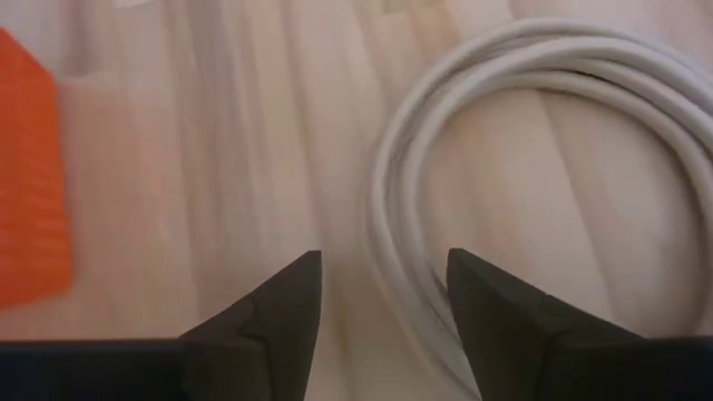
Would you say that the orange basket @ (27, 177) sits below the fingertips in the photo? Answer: No.
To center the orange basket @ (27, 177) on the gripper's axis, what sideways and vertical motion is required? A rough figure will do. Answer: Left: 12 centimeters and up: 2 centimeters.
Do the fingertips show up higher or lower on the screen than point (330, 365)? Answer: Higher.
